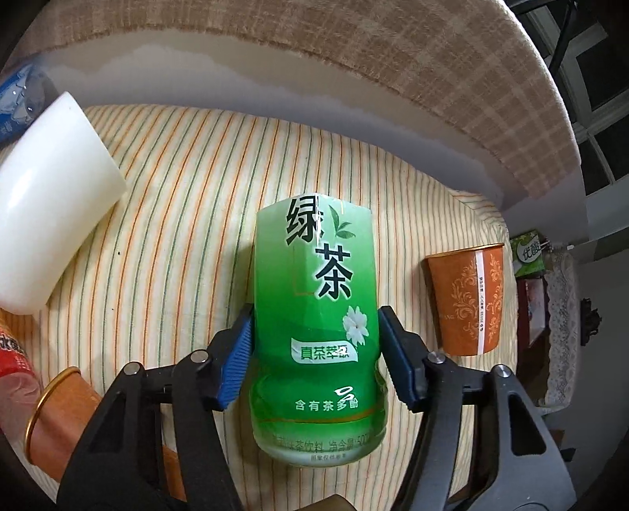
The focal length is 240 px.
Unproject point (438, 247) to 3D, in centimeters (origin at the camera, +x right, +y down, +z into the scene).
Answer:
(11.4, -0.1, 20.8)

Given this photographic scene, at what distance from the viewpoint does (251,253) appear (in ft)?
0.449

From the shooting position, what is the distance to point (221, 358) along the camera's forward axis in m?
0.075

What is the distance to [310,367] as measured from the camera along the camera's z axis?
0.079 metres

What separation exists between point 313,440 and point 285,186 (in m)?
0.146

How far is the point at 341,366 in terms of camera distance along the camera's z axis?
0.079 meters

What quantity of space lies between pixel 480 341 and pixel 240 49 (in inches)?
10.66

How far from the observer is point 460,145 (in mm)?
214

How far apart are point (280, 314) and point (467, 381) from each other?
0.075 meters

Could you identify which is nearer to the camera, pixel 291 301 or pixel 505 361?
pixel 291 301

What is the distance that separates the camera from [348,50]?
0.123 metres

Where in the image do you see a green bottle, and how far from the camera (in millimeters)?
(319, 315), 84 millimeters

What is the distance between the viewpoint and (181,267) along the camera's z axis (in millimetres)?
117

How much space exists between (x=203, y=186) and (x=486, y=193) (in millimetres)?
385

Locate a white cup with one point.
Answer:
(47, 212)

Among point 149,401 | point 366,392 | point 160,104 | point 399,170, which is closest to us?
point 149,401

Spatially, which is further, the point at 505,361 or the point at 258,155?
the point at 505,361

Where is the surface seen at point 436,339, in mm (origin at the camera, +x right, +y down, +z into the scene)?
(104, 78, 181)

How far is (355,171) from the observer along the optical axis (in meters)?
0.191
